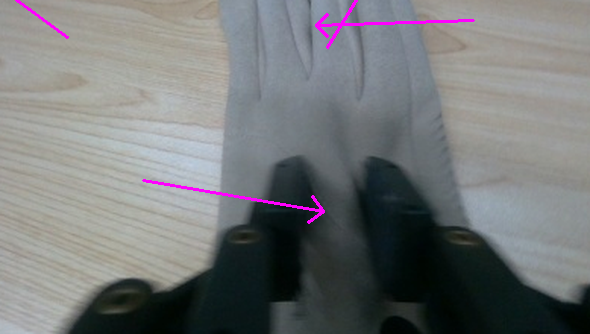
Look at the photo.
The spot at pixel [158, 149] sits 13.3cm from the camera.
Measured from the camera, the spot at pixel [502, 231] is 10.7cm away.
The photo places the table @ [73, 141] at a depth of 13.9cm.
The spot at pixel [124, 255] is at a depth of 11.4cm.
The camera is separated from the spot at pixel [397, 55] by 12.5cm.
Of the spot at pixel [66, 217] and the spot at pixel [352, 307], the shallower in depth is the spot at pixel [352, 307].
